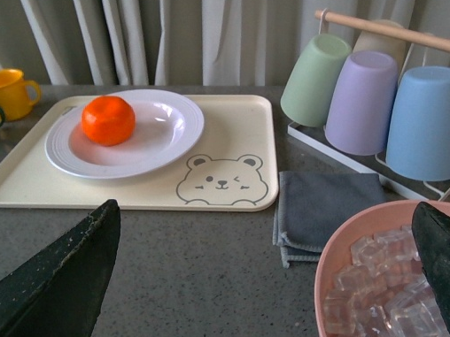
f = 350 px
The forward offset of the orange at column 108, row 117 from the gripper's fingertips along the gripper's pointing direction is 0.355 m.
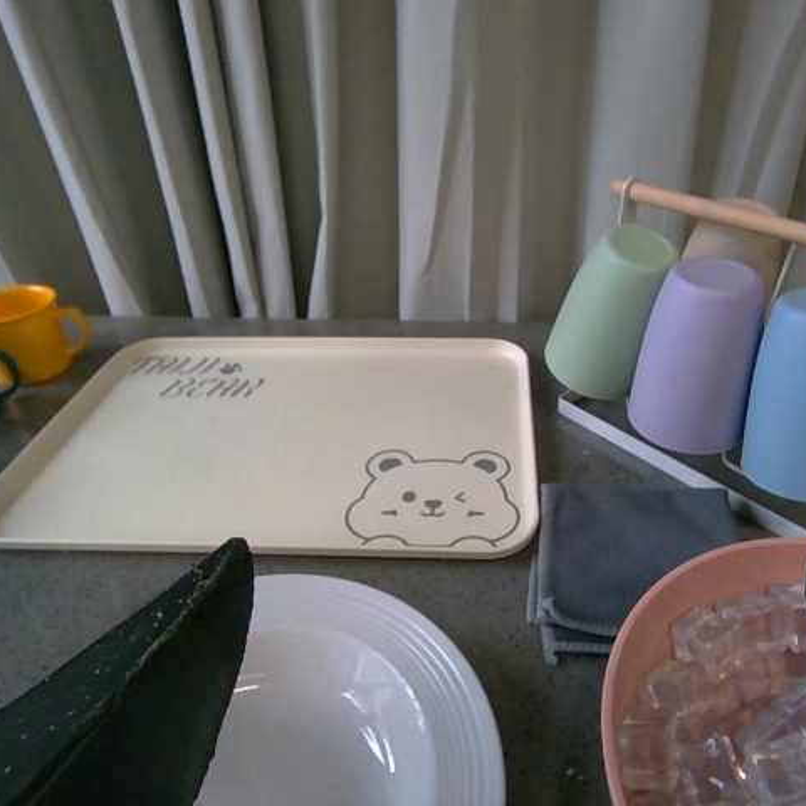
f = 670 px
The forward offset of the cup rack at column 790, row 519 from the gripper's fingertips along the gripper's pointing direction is 0.258 m.
